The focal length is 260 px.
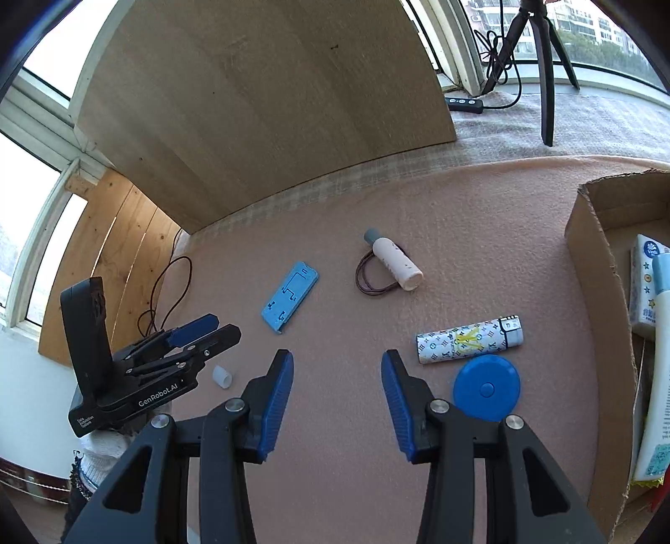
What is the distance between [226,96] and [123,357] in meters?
0.315

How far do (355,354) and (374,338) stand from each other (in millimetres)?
21

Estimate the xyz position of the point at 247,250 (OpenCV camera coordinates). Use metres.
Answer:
(-0.129, -0.058, 0.356)

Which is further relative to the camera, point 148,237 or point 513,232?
point 148,237

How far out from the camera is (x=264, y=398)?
0.083 meters

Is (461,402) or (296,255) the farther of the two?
(296,255)

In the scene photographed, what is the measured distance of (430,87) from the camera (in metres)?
0.191

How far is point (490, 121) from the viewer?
219mm

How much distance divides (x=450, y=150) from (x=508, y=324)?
0.202 m

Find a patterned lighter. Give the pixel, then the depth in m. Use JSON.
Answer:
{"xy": [468, 339], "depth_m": 0.164}

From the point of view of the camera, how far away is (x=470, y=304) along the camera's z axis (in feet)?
0.592

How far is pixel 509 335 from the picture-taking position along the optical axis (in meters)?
0.149

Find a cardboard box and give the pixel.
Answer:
[586,268]

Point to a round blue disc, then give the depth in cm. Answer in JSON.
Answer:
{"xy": [486, 386], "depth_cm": 14.3}

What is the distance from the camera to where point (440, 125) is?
0.227 metres

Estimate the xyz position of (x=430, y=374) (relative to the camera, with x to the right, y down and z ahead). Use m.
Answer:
(0.071, 0.064, 0.179)

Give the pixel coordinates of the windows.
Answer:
(586, 25)

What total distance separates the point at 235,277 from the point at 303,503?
29.9 centimetres

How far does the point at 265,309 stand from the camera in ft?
0.923

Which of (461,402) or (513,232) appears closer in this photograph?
(461,402)

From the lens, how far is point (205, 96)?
0.227m
